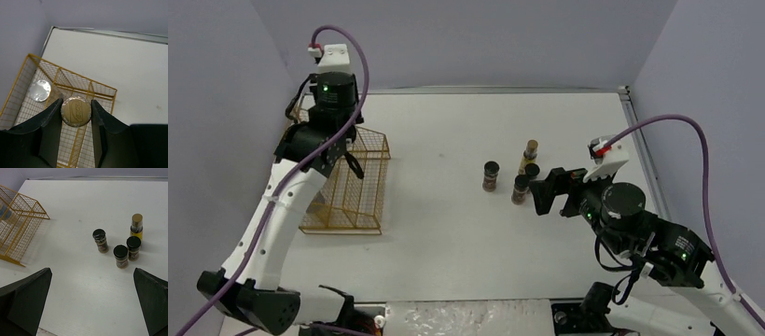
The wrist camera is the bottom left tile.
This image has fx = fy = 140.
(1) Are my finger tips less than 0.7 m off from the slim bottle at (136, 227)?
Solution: yes
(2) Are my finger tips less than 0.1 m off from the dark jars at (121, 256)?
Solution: no
